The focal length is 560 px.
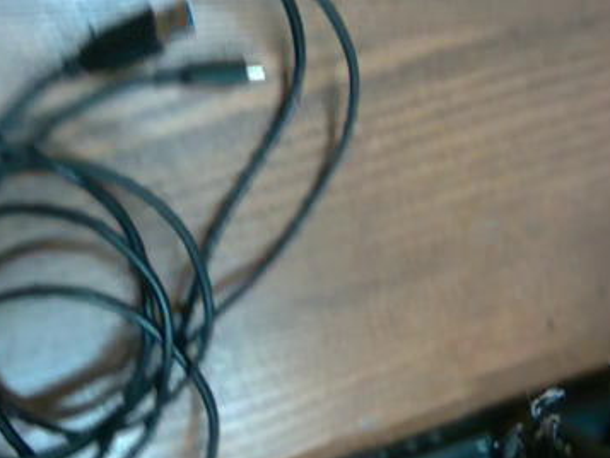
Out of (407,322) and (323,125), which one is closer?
(323,125)

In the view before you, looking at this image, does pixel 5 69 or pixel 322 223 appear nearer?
pixel 5 69

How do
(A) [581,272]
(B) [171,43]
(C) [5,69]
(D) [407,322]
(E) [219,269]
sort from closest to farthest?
1. (C) [5,69]
2. (B) [171,43]
3. (E) [219,269]
4. (D) [407,322]
5. (A) [581,272]

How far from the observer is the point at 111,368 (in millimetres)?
231

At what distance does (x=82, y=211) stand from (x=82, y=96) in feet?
0.143

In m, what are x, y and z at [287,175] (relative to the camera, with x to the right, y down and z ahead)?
(-0.008, -0.023, 0.243)

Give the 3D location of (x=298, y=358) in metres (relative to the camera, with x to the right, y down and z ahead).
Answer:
(-0.004, 0.062, 0.268)

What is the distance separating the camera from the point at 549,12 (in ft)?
0.914

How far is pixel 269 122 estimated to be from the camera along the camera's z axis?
23.4 cm

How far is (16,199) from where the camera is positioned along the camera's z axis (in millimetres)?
201

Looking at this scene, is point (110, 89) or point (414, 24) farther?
point (414, 24)

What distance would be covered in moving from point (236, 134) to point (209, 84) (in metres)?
0.024

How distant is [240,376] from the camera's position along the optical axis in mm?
257

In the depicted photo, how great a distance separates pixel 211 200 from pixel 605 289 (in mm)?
248

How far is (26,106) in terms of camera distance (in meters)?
0.194

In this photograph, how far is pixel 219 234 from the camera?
0.236 m

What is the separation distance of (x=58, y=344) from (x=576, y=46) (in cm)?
28.3

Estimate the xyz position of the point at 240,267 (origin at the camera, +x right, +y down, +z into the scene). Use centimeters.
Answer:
(-2.9, 1.7, 24.4)

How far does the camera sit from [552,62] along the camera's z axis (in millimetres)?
287

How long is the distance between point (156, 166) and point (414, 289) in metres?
0.144

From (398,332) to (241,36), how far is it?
163 millimetres

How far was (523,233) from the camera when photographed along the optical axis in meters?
0.306

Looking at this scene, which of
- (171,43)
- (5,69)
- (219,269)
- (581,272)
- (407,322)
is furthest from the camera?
(581,272)
